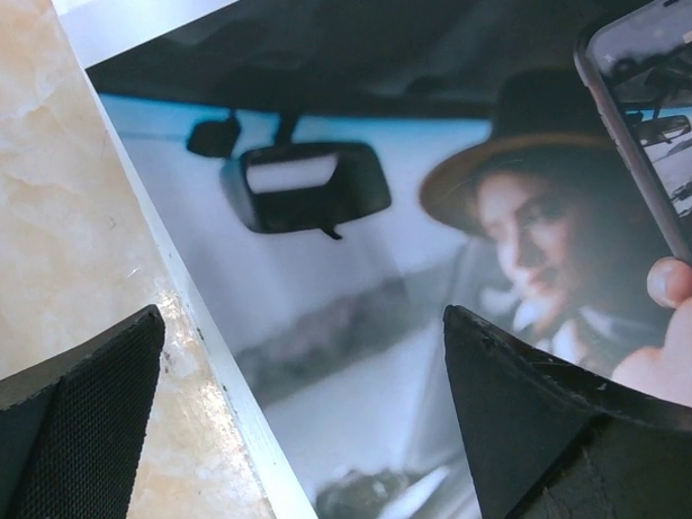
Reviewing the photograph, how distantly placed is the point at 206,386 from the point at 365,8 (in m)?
0.157

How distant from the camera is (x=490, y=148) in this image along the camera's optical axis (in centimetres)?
17.9

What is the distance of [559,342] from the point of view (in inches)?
7.24

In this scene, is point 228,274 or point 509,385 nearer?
point 509,385

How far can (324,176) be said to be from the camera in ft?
0.566

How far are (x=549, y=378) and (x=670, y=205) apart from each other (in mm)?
127

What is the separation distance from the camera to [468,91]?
174mm

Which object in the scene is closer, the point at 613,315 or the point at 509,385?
the point at 509,385

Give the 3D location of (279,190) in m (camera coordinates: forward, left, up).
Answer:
(0.177, 0.025, 0.025)

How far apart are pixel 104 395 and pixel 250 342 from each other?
0.253ft

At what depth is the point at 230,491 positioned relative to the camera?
0.208 meters

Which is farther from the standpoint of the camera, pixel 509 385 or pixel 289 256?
pixel 289 256

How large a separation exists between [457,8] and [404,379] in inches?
5.23

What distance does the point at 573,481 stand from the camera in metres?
0.079

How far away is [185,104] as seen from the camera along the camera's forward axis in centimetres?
17.2

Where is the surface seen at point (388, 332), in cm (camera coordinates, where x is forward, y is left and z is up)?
(18.1, -1.5, -2.7)

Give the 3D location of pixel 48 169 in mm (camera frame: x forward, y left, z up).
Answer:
(177, 114, 35)

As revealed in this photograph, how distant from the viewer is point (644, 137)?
0.592ft

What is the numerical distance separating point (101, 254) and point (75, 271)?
0.043 ft

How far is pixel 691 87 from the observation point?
0.583 ft

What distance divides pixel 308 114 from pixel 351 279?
6.2 cm
